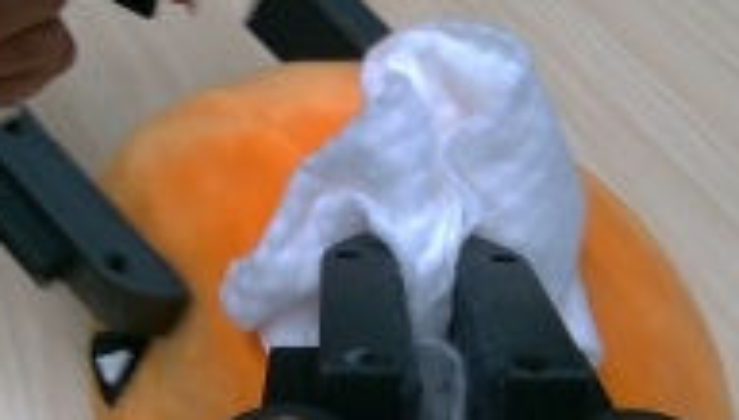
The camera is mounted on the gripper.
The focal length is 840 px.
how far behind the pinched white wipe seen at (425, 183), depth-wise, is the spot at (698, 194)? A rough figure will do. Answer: 19 centimetres
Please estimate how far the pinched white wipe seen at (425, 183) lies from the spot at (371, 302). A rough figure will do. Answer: 3 centimetres
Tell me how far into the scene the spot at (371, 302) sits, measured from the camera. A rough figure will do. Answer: 8 centimetres
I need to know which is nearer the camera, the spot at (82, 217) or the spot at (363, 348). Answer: the spot at (363, 348)
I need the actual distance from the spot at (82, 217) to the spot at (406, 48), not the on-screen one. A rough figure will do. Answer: 6 centimetres
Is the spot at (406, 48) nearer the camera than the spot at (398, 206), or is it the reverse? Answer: the spot at (398, 206)
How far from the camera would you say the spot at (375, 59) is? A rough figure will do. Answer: 13 centimetres
